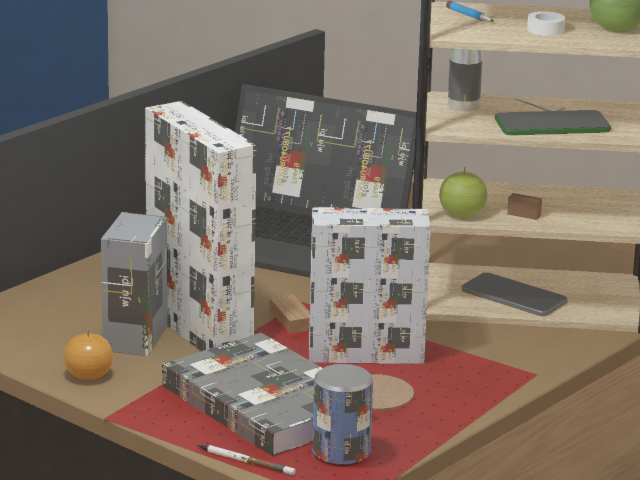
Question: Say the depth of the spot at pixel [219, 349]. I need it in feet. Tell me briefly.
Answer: About 10.0 feet from the camera.

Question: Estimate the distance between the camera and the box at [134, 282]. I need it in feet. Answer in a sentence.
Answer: I'd estimate 10.1 feet.

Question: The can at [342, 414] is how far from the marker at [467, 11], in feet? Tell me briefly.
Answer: About 2.2 feet.

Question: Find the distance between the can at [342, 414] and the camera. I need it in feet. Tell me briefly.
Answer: Looks like 9.2 feet.

